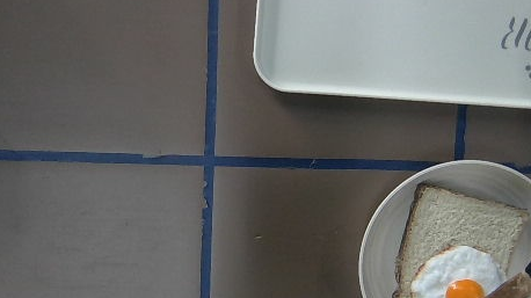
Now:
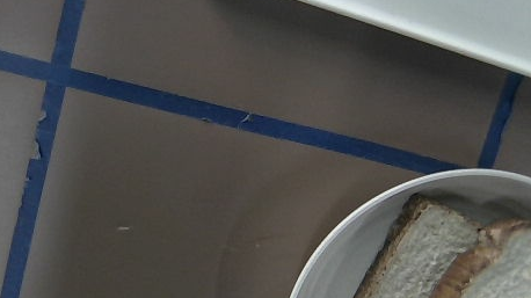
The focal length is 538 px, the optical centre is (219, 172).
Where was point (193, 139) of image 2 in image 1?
[286, 180]
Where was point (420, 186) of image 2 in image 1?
[419, 177]
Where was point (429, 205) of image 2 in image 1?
[426, 188]
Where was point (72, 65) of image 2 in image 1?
[215, 154]
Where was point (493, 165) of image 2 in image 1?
[463, 157]
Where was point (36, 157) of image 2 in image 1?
[205, 206]
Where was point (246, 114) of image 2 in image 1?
[312, 159]
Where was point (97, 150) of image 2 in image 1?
[236, 196]
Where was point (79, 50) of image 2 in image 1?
[217, 145]
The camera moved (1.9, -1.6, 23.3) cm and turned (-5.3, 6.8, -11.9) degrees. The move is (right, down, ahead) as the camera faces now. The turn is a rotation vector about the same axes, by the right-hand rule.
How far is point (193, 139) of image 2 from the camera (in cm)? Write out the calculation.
In image 1: (286, 180)
Lens distortion: small
Corrected for the turn = (286, 180) rotated by (5.3, -6.8, 11.9) degrees = (224, 138)
Parallax in x = 224 - 193 = 31 px
Pixels from centre = 224 - 219 = 5 px
Depth = (focal length × move right - pixels from centre × move ahead) / parallax = (538 × 1.9 - 5 × 23.3) / 31 = (1022.2 - 116.5) / 31 = 905.7 / 31 = 29.2 cm
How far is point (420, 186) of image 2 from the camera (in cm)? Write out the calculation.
In image 1: (419, 177)
Lens distortion: small
Corrected for the turn = (419, 177) rotated by (5.3, -6.8, 11.9) degrees = (349, 161)
Parallax in x = 349 - 420 = -71 px
Pixels from centre = 349 - 219 = 130 px
Depth = (focal length × move right - pixels from centre × move ahead) / parallax = (538 × 1.9 - 130 × 23.3) / (-71) = (1022.2 - 3029) / (-71) = -2006.8 / (-71) = 28.3 cm
